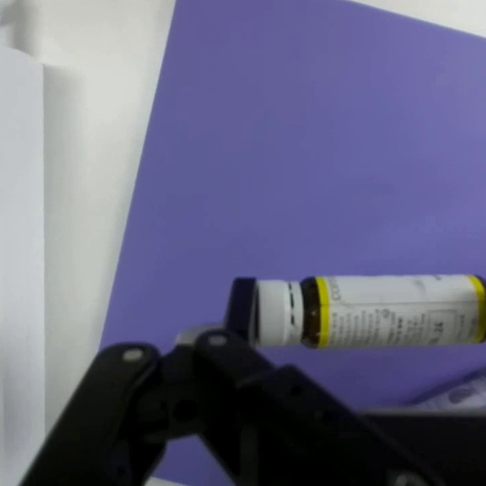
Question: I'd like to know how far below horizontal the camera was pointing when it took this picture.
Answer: 81 degrees.

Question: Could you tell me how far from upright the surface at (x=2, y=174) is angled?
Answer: 4 degrees.

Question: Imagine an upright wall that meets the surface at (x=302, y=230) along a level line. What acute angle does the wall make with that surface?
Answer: 90 degrees.

